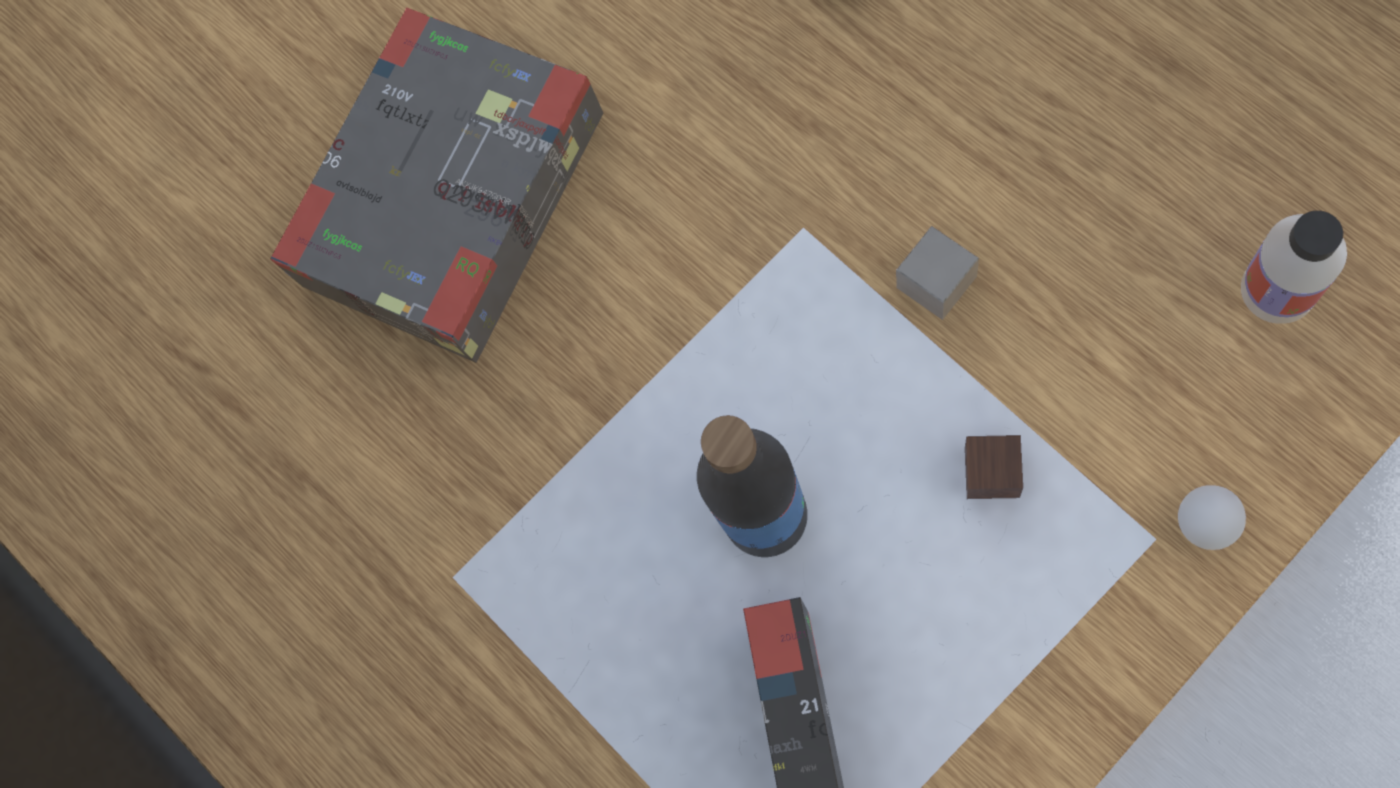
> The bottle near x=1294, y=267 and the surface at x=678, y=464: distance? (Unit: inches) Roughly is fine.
around 17 in
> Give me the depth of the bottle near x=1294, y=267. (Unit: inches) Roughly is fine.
around 39 in
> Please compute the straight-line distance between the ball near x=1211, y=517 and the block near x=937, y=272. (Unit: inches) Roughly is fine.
around 10 in
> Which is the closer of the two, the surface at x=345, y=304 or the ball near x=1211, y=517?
the ball near x=1211, y=517
